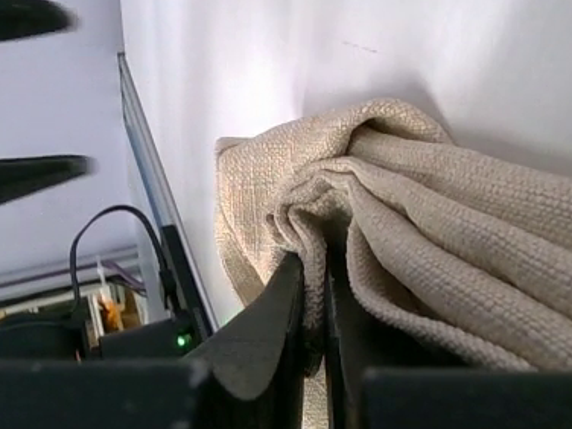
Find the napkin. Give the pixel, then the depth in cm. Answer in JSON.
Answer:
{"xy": [338, 213], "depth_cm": 12.5}

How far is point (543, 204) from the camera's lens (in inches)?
3.05

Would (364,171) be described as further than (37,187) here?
No

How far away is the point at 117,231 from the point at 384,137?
0.647 meters

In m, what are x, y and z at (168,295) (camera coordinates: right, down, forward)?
(-0.087, 0.060, 0.453)

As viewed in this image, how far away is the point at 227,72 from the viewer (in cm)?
23.5

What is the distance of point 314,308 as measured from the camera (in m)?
0.118

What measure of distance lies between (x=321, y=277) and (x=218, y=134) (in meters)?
0.160

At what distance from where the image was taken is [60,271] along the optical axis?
28.93 inches

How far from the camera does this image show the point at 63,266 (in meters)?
0.742

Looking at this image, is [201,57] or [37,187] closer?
[37,187]

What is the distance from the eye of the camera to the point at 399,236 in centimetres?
9.9

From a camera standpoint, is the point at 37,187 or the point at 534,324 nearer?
the point at 534,324

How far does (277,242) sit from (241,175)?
24 mm

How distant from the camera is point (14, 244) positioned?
70.0 centimetres

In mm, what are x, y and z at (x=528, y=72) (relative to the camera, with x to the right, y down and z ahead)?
(36, -21, 84)

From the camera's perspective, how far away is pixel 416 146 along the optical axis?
0.342ft
